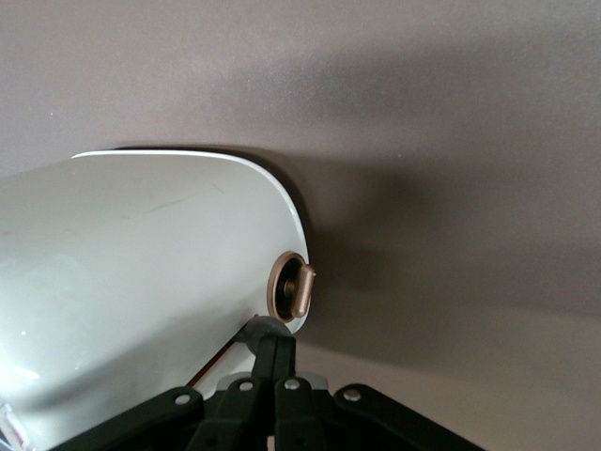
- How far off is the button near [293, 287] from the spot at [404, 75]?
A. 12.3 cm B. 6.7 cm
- A
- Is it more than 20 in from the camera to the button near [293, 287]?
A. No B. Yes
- A
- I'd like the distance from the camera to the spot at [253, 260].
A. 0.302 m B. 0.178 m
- B
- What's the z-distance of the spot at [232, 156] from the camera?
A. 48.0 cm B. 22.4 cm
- B
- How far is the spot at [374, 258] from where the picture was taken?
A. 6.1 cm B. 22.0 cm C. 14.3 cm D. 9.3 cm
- B
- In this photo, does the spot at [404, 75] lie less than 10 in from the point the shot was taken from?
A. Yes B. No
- A
